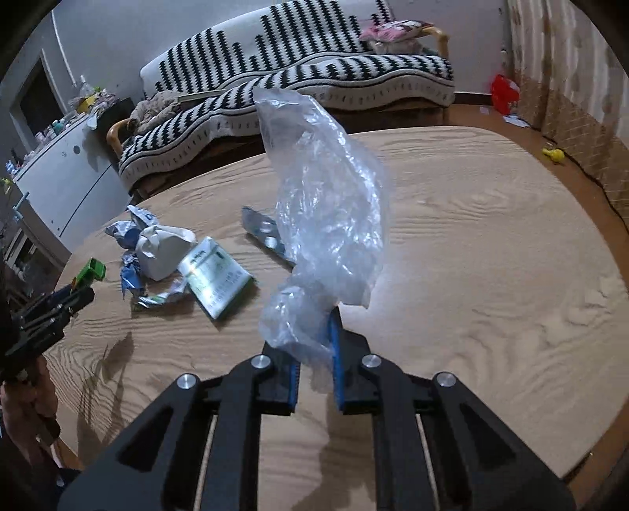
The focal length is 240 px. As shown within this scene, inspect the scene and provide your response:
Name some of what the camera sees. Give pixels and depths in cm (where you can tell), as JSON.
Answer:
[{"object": "sofa", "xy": [314, 79], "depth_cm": 73.3}, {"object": "pale wood-grain table", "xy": [471, 244], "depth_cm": 20.3}, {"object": "clear plastic bag", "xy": [326, 204]}]

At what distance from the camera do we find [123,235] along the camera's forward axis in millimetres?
287

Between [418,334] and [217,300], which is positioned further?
[217,300]

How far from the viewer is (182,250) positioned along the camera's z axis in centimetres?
26.5

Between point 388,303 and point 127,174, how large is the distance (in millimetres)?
1279

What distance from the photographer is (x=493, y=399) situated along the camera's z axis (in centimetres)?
11.9

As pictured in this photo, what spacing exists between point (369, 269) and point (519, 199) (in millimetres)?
277

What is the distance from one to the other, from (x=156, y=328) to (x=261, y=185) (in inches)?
9.50

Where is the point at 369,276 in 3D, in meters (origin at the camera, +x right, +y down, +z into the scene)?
(0.023, 0.008, 0.103)

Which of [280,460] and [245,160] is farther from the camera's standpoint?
[245,160]

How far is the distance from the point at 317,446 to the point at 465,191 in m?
0.302

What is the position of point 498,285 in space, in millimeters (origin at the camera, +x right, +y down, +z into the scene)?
(165, 25, 171)

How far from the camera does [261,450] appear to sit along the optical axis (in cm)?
13.6

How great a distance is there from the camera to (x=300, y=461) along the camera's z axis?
0.127m

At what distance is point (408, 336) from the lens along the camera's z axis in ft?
0.556

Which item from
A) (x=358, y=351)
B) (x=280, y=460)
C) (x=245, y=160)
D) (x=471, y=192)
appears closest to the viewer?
(x=358, y=351)

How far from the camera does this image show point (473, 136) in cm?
31.8

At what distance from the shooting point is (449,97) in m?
0.756
